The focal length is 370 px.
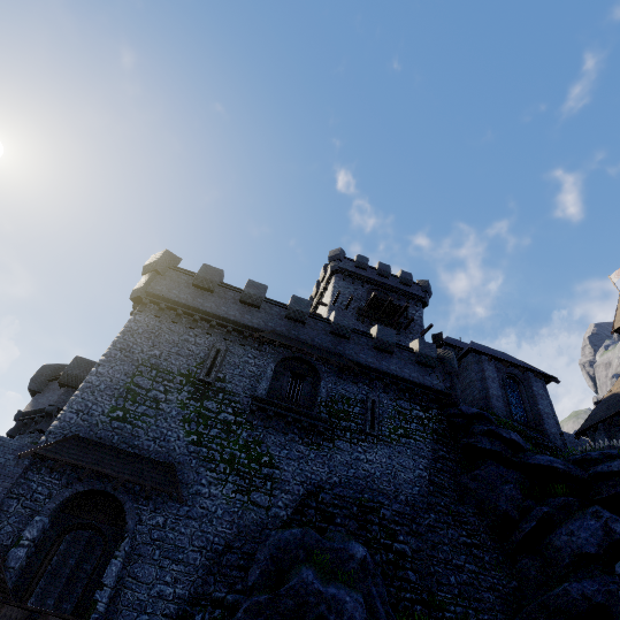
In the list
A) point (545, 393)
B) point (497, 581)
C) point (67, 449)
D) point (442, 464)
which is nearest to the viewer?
point (67, 449)

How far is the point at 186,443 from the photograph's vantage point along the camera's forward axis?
54.9 feet

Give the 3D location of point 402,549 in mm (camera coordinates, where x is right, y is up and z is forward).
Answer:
(3980, -10420, 15871)

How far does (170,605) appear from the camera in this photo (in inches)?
508

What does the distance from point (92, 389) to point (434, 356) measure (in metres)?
19.6

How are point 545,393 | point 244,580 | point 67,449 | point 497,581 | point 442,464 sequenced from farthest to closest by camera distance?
point 545,393, point 442,464, point 497,581, point 67,449, point 244,580

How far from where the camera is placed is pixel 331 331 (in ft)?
76.3

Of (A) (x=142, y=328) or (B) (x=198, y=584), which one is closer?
(B) (x=198, y=584)

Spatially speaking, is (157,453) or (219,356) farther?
(219,356)

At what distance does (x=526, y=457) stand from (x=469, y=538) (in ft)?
19.0

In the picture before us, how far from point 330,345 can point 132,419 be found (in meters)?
11.5

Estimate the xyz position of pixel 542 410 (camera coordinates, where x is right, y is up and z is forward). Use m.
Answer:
(15.64, -6.81, 24.78)

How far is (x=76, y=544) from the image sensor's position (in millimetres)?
17514

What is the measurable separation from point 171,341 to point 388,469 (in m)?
13.3

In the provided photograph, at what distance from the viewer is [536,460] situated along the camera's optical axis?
64.5ft

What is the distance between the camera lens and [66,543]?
56.3 ft

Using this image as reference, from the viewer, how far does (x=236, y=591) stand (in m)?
13.0

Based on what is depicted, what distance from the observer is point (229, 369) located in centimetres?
1994

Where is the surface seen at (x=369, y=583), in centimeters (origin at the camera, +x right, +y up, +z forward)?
(218, -1004, 1336)

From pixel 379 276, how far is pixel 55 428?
1198 inches

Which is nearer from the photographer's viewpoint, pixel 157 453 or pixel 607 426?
pixel 157 453

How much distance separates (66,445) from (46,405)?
24.5ft

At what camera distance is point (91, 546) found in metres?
17.9
